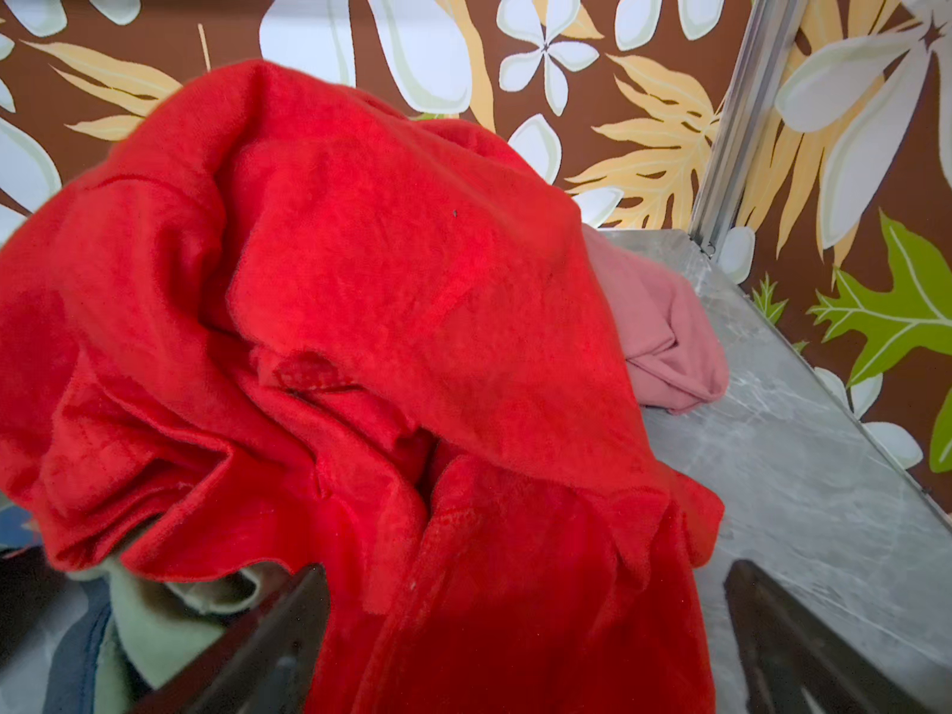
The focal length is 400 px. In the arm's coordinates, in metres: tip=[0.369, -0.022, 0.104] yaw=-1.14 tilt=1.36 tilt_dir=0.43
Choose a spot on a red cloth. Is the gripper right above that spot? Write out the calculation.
Red cloth: pixel (285, 348)
Where the gripper would land: (516, 676)
Gap right in the image ~ -0.060 m
Gap up in the image ~ 0.039 m
Image right, in the arm's axes = (cos(yaw), sin(yaw)) = (cos(-1.14), sin(-1.14)) = (0.418, -0.909)
Image up, in the arm's axes = (-sin(yaw), cos(yaw)) = (0.909, 0.418)
Move = gap right * image right + gap up * image up = -0.060 * (0.418, -0.909) + 0.039 * (0.909, 0.418) = (0.010, 0.071) m
Target = tip + move = (0.369, -0.022) + (0.010, 0.071) = (0.379, 0.049) m
Distance to move = sqrt(0.010**2 + 0.071**2) = 0.072 m
Lined up (within 0.02 m)? 0.072 >= 0.02, so no
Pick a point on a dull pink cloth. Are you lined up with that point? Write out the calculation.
Dull pink cloth: pixel (670, 345)
Where the gripper would land: (516, 676)
Gap right in the image ~ 0.094 m
Gap up in the image ~ 0.153 m
Image right, in the arm's axes = (cos(yaw), sin(yaw)) = (cos(-1.14), sin(-1.14)) = (0.418, -0.909)
Image up, in the arm's axes = (-sin(yaw), cos(yaw)) = (0.909, 0.418)
Move = gap right * image right + gap up * image up = 0.094 * (0.418, -0.909) + 0.153 * (0.909, 0.418) = (0.178, -0.021) m
Target = tip + move = (0.369, -0.022) + (0.178, -0.021) = (0.547, -0.043) m
Distance to move = sqrt(0.178**2 + (-0.021)**2) = 0.179 m
Lined up (within 0.02 m)? 0.179 >= 0.02, so no
